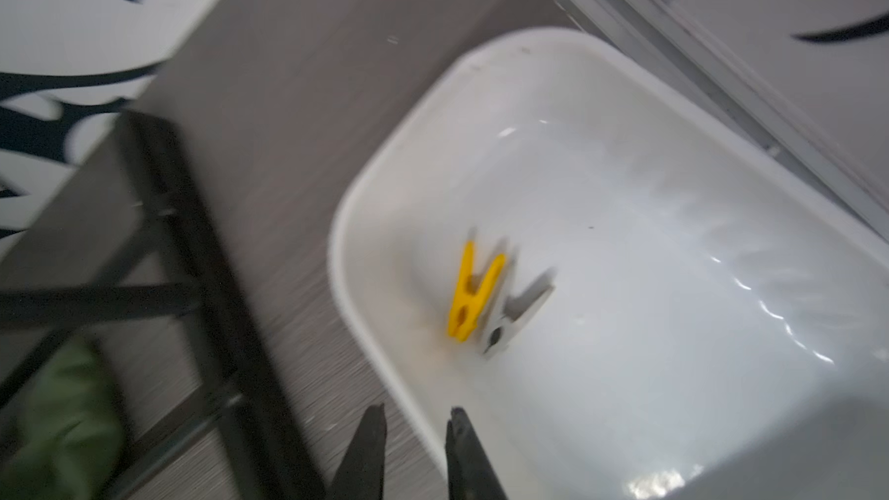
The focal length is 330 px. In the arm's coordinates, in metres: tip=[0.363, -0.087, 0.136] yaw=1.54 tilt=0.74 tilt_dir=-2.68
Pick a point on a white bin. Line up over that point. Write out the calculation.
White bin: at (636, 252)
Where the gripper would land: (502, 357)
Gap right in the image ≈ 0.073 m
Gap up in the image ≈ 0.055 m
Image right, in the arm's axes = (cos(yaw), sin(yaw)) = (cos(1.54), sin(1.54)) = (0.031, 1.000)
Image up, in the arm's axes = (-sin(yaw), cos(yaw)) = (-1.000, 0.031)
Move = gap right × image right + gap up × image up = 0.073 × (0.031, 1.000) + 0.055 × (-1.000, 0.031) = (-0.053, 0.075) m
Target = tip + move = (0.363, -0.087) + (-0.053, 0.075) = (0.310, -0.012) m
Distance to move = √((-0.053)² + 0.075²) = 0.092 m
Lined up before the move (within 0.02 m)? 0.092 ≥ 0.02, so no
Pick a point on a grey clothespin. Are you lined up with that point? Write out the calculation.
Grey clothespin: at (523, 323)
Where the gripper would land: (502, 357)
Gap right in the image ≈ 0.013 m
Gap up in the image ≈ 0.018 m
Image right, in the arm's axes = (cos(yaw), sin(yaw)) = (cos(1.54), sin(1.54)) = (0.031, 1.000)
Image up, in the arm's axes = (-sin(yaw), cos(yaw)) = (-1.000, 0.031)
Move = gap right × image right + gap up × image up = 0.013 × (0.031, 1.000) + 0.018 × (-1.000, 0.031) = (-0.018, 0.014) m
Target = tip + move = (0.363, -0.087) + (-0.018, 0.014) = (0.345, -0.073) m
Distance to move = √((-0.018)² + 0.014²) = 0.023 m
Lined up (within 0.02 m)? 0.023 ≥ 0.02, so no
